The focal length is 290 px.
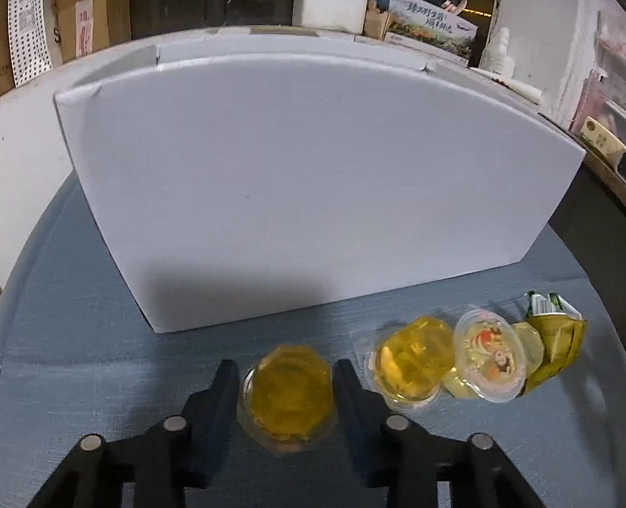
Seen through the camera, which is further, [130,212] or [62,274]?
[62,274]

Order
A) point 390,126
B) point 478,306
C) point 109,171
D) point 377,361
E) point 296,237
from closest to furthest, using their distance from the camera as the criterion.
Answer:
1. point 109,171
2. point 390,126
3. point 296,237
4. point 377,361
5. point 478,306

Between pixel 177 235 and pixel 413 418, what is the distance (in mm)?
129

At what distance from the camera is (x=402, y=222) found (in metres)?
0.12

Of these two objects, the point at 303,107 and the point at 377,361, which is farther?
the point at 377,361

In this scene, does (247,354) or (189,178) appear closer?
(189,178)

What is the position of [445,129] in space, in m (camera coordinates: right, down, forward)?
(0.049, -0.047, 0.092)

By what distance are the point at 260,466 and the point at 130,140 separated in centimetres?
12.5

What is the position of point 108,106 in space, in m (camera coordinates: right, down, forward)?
(-0.049, -0.040, 0.053)

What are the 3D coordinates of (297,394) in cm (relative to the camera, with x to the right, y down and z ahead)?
(-0.5, 5.4, 10.3)

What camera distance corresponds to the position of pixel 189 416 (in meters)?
0.07

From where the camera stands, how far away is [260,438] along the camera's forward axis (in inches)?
3.99

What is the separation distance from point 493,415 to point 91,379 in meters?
0.21

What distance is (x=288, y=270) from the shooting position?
0.12 m

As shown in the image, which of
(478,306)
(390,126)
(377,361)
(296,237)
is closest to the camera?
(390,126)

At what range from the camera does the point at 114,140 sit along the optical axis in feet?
0.20

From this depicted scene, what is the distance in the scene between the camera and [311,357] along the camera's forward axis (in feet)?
0.37

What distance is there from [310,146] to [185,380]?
0.364 ft

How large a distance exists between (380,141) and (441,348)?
8.7 centimetres

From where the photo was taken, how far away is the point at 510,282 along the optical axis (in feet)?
0.64

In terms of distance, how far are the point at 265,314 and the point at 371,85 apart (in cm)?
11.5

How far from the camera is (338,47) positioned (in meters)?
0.23

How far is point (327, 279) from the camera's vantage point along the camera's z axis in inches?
5.48
